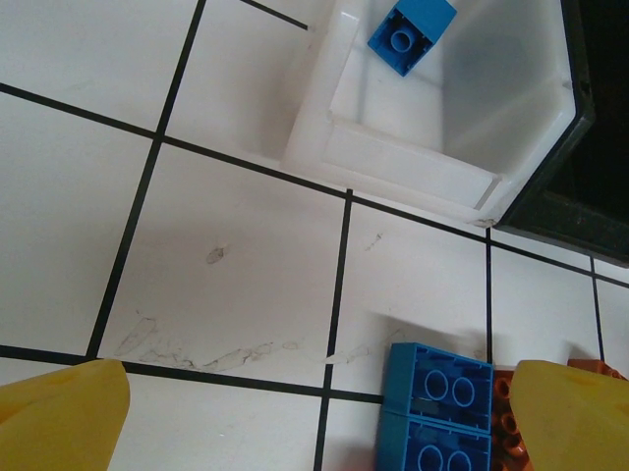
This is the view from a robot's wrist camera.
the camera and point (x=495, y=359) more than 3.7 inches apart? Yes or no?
Yes
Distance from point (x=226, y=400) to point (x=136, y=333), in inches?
Approximately 1.8 inches
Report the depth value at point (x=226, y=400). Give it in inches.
Approximately 6.4 inches
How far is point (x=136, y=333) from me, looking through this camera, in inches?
Approximately 6.1 inches
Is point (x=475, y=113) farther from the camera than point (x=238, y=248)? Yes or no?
Yes
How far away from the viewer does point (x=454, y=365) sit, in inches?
Approximately 7.4 inches
